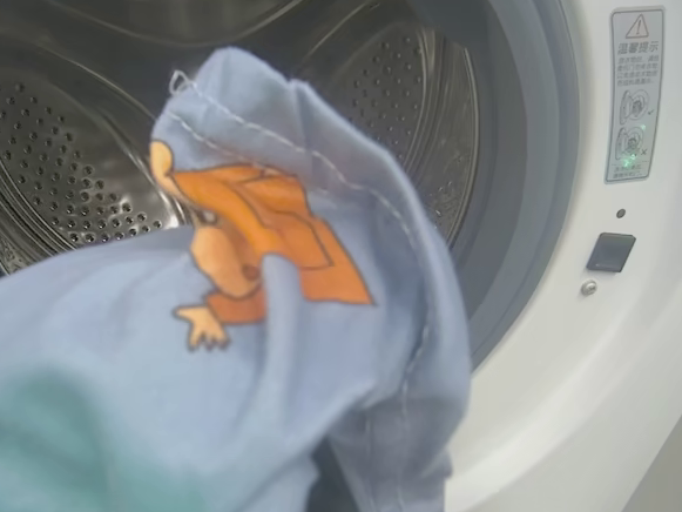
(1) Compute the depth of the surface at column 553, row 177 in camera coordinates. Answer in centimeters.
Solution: Around 29.1 centimeters.
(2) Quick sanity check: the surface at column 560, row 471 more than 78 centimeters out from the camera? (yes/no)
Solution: No.
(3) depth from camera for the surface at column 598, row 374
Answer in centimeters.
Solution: Around 35.2 centimeters.
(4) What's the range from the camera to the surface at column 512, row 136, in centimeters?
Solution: Around 28.7 centimeters.
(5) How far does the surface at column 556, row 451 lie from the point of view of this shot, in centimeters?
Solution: Around 36.5 centimeters.
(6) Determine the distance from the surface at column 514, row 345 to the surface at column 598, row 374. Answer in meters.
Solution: Around 0.055 meters.
